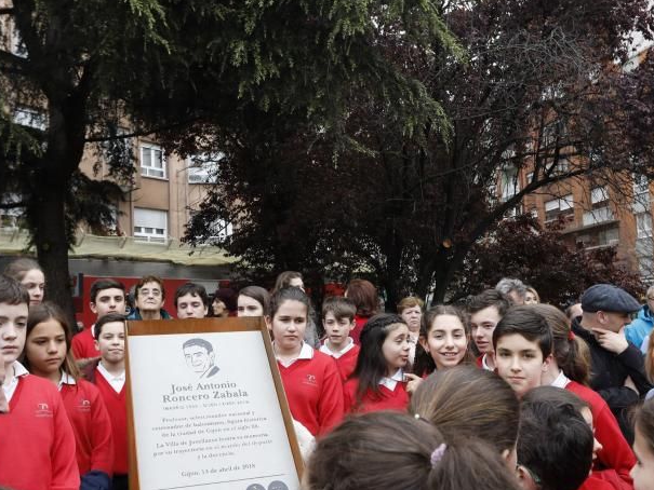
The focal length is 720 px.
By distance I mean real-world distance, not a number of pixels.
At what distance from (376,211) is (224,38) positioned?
16.3 feet

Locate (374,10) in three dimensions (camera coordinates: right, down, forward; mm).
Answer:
(652, -3221, 10035)

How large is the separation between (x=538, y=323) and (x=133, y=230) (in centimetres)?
2504

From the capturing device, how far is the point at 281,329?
4.80m

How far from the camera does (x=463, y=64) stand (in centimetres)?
1159

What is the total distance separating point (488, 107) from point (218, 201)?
249 inches

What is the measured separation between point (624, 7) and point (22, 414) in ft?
41.5

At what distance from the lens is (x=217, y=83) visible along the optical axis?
35.3 feet

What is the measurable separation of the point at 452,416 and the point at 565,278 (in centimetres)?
1315

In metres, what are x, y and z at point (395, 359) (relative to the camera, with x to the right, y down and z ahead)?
(0.45, 0.77, 4.74)

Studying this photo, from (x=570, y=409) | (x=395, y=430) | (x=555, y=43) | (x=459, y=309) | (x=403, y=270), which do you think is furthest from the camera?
(x=403, y=270)

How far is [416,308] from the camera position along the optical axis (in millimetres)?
7149

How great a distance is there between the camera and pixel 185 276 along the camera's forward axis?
73.9 feet

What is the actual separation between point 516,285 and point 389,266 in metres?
6.86

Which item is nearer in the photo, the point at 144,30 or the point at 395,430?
the point at 395,430

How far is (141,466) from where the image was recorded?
303 cm

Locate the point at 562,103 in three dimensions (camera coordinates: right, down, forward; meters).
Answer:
(3.96, -2.38, 12.22)

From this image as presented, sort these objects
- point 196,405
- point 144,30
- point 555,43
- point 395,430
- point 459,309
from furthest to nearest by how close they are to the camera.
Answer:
point 555,43
point 144,30
point 459,309
point 196,405
point 395,430

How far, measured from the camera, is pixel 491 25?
1247 centimetres

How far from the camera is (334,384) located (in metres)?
4.65

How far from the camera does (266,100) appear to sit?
9562 millimetres

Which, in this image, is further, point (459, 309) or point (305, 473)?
point (459, 309)

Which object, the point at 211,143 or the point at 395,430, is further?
the point at 211,143
